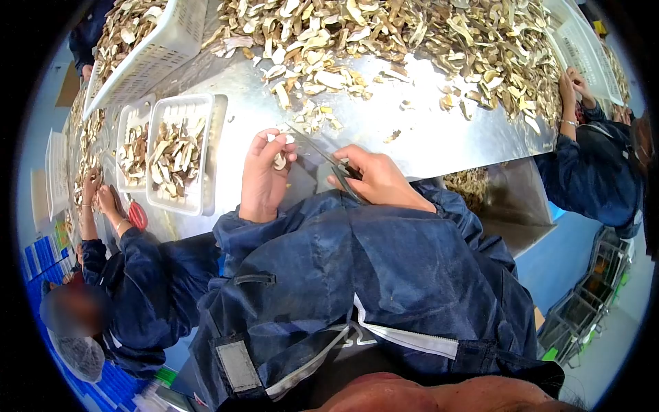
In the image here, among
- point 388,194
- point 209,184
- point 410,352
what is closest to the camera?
point 410,352

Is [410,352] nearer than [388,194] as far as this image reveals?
Yes

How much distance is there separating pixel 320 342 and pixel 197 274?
0.650 metres

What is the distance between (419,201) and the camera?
298mm

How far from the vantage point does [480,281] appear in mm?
161

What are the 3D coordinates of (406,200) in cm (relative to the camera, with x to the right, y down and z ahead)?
(9.2, -0.9, 29.0)

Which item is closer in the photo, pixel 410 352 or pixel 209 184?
pixel 410 352

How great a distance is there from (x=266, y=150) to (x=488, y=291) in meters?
0.332

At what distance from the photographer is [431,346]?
12.3cm

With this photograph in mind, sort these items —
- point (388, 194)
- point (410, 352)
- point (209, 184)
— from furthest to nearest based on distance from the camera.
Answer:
1. point (209, 184)
2. point (388, 194)
3. point (410, 352)

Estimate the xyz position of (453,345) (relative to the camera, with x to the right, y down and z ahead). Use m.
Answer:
(0.084, 0.104, 0.116)

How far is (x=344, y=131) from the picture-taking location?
1.205ft

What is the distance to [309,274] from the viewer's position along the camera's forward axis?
0.194 m

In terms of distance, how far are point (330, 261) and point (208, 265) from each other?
2.033 ft

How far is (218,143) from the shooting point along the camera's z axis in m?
0.368

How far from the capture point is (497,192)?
84.7cm

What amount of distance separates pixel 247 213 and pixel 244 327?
0.565 feet

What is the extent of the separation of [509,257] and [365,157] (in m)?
0.301

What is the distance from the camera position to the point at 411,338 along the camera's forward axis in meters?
0.133

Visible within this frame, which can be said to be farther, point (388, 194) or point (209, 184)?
point (209, 184)

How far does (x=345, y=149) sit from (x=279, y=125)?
148 millimetres

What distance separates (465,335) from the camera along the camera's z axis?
5.17 inches

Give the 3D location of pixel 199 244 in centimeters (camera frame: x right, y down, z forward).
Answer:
(-51.1, 13.4, 62.3)
